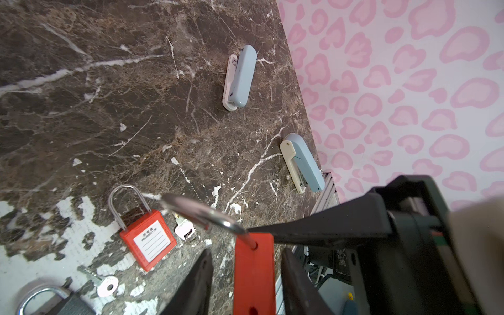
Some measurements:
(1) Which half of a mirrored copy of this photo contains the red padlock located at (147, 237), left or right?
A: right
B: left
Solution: A
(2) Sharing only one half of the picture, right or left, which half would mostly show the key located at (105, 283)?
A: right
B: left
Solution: B
